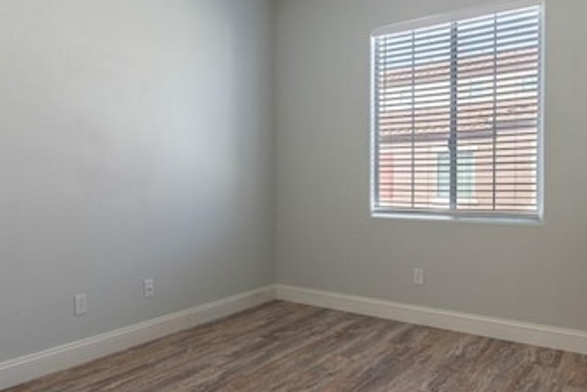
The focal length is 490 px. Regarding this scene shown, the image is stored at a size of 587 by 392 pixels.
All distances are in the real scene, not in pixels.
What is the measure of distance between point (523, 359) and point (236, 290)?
2.30 m

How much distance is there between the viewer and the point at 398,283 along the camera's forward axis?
417 cm

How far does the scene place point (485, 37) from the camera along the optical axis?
12.3ft

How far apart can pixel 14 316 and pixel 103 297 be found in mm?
590

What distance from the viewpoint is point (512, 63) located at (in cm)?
366

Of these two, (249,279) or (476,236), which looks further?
(249,279)

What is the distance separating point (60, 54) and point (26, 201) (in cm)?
94

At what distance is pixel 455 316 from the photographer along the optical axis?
12.8 ft

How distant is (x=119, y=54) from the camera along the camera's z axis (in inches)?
130

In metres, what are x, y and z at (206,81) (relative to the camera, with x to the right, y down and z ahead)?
(-0.74, -0.98, 4.04)

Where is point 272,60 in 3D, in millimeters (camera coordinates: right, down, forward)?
(-220, -1359, 4793)

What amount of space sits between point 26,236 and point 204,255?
1539 mm

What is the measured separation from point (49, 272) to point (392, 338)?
95.6 inches

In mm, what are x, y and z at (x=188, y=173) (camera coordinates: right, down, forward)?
(-860, -190, 3905)

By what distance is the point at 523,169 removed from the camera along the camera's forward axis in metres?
3.66

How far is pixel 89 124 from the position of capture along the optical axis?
3126mm

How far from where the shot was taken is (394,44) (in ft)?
13.8

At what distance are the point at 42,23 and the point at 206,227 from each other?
1.97 metres

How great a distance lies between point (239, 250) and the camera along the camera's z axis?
444cm

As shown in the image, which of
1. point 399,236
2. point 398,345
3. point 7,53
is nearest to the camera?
point 7,53

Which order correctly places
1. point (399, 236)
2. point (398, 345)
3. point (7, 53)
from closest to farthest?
point (7, 53) → point (398, 345) → point (399, 236)

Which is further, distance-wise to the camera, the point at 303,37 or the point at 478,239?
the point at 303,37

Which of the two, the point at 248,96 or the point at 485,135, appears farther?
the point at 248,96
